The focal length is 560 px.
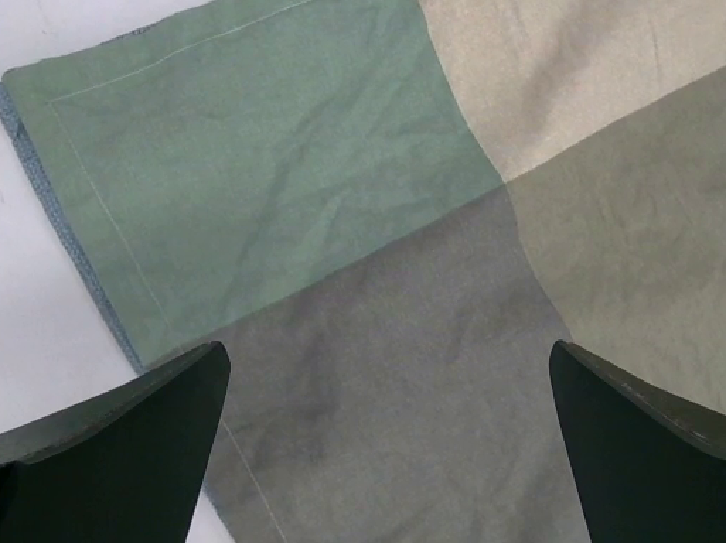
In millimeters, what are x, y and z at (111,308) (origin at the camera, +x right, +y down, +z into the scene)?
(-127, 19, 285)

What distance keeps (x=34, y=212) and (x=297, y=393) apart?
6.36 inches

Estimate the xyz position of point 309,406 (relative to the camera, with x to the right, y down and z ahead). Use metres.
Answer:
(-0.028, 0.071, 0.289)

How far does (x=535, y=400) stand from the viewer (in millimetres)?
302

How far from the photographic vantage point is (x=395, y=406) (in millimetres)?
294

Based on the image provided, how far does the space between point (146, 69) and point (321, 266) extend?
0.133 m

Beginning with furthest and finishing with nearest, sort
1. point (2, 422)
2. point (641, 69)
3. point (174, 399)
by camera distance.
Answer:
point (641, 69)
point (2, 422)
point (174, 399)

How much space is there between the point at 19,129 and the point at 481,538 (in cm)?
32.2

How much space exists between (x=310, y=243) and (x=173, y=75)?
0.110 metres

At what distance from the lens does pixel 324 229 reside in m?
0.295

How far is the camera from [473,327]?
299mm

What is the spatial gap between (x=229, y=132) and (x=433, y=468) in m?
0.208

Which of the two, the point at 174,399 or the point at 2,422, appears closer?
the point at 174,399

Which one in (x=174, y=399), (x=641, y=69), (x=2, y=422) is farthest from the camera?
(x=641, y=69)

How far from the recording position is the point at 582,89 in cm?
31.4

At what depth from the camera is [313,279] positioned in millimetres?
293

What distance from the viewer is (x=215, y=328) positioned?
0.287 meters

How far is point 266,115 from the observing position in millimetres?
295

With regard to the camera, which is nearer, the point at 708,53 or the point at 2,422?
the point at 2,422

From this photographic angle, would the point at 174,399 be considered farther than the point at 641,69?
No

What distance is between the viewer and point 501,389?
0.300 meters

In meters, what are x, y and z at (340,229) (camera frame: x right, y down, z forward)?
(-0.012, -0.022, 0.296)

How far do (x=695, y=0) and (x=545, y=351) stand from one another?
22.9 centimetres
